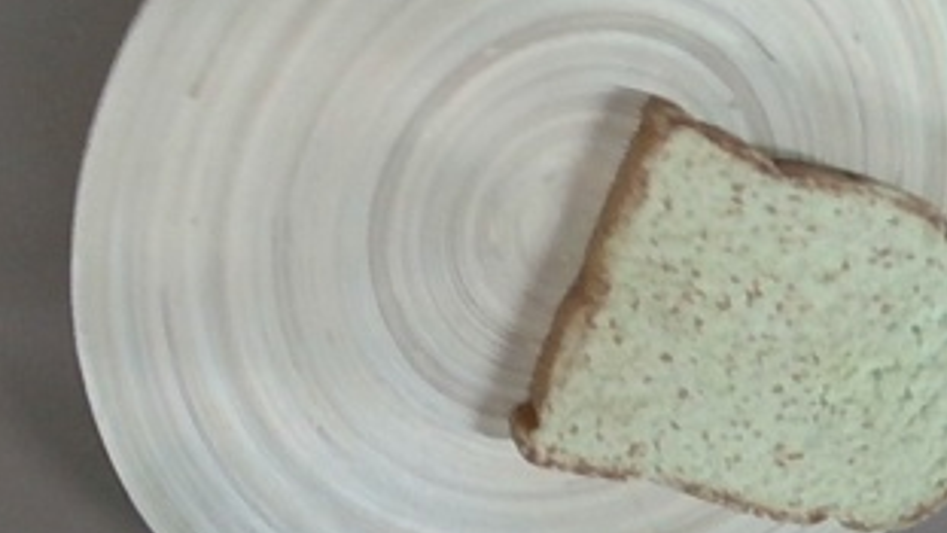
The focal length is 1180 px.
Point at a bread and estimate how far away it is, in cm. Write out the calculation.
Pixel: (781, 354)
Edge pixels: (727, 507), (848, 175)
Size in pixels = √((848 − 727)² + (507 − 175)²) = 353 px
Actual size ≈ 11.3 cm
Depth = focal length × actual size / size in pixels = 1180 × 11.3 / 353 = 37.8 cm
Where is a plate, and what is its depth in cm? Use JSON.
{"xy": [369, 111], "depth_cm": 33.2}
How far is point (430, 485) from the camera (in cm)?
38.2
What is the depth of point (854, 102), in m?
0.364
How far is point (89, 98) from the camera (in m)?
0.328
